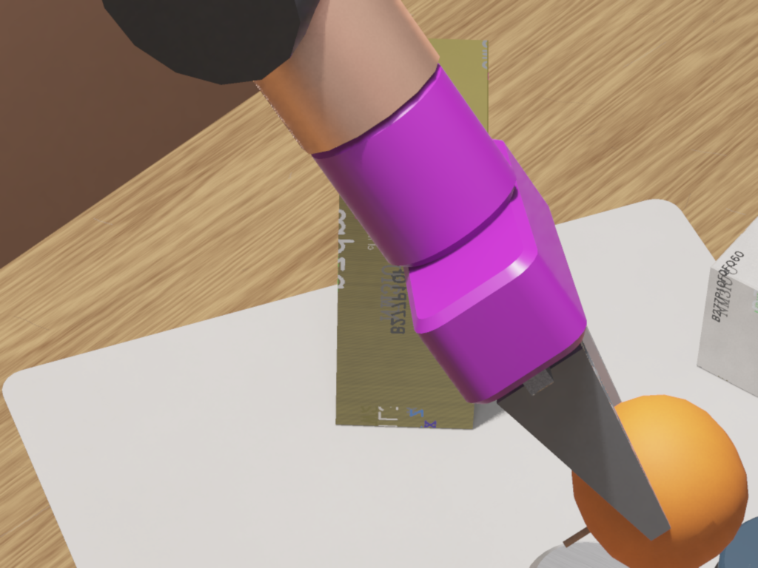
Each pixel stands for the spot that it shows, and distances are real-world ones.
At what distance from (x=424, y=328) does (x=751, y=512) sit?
0.525 metres

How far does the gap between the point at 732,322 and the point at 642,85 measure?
8.83 inches

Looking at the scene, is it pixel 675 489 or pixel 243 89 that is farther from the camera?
pixel 243 89

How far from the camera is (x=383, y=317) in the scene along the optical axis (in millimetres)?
1365

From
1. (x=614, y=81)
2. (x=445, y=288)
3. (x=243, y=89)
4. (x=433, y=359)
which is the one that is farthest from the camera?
(x=243, y=89)

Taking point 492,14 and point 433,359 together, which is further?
point 492,14

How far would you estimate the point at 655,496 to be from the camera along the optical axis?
3.102 feet

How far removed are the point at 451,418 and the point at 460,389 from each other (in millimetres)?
511

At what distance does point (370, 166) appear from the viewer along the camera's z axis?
3.011 feet

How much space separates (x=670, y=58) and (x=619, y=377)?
0.802 feet

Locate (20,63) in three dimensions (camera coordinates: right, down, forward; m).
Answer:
(-0.209, -0.129, 1.725)

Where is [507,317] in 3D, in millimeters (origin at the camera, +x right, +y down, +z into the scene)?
(39, 10, 890)

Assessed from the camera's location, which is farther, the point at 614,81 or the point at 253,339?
the point at 614,81

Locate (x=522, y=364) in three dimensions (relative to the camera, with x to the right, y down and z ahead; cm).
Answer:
(4.4, 2.4, 89.6)

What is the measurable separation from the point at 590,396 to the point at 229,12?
0.165 meters

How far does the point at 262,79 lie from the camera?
916mm

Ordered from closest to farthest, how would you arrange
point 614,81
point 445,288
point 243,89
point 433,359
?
1. point 445,288
2. point 433,359
3. point 614,81
4. point 243,89

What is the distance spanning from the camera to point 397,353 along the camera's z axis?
138.2 centimetres

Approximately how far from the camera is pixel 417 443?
1412 mm

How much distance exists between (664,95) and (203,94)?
0.396 metres

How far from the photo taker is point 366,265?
1.342 metres

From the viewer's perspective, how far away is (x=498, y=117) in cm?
157.9

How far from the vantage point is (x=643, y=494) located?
0.944 metres
